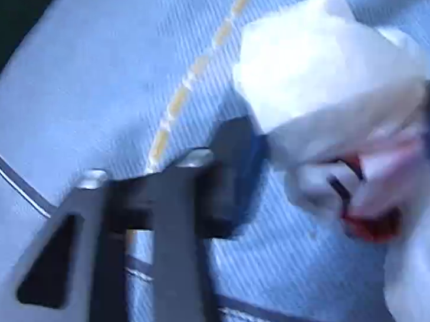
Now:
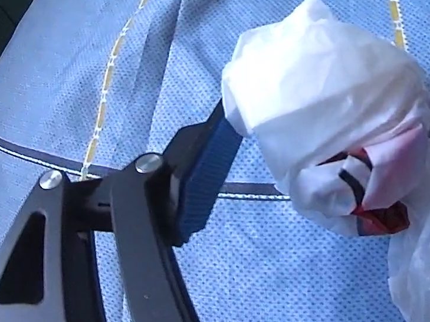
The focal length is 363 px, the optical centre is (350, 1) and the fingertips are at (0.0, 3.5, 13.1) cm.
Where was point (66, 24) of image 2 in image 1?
[110, 34]
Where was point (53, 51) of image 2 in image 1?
[87, 70]
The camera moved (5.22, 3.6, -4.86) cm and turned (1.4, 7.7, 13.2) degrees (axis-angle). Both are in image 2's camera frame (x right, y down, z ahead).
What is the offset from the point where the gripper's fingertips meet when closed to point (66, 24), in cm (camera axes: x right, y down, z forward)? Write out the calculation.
In image 1: (110, 34)
Lens distortion: too large to triangulate
Estimated depth ~ 18.7 cm
Right of the camera ~ -18.9 cm
Down from the camera ~ 1.5 cm
From the fingertips = (right, down, depth) - fingertips = (-18.9, 1.5, 18.7) - (0.0, 3.5, 13.1) = (-18.9, -2.0, 5.6) cm
Between the fingers? no
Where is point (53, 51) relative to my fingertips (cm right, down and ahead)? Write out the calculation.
In image 1: (87, 70)
Lens distortion: too large to triangulate
Estimated depth ~ 17.2 cm
Right of the camera ~ -18.9 cm
Down from the camera ~ 3.2 cm
From the fingertips = (right, down, depth) - fingertips = (-18.9, 3.2, 17.2) - (0.0, 3.5, 13.1) = (-18.9, -0.3, 4.1) cm
Between the fingers? no
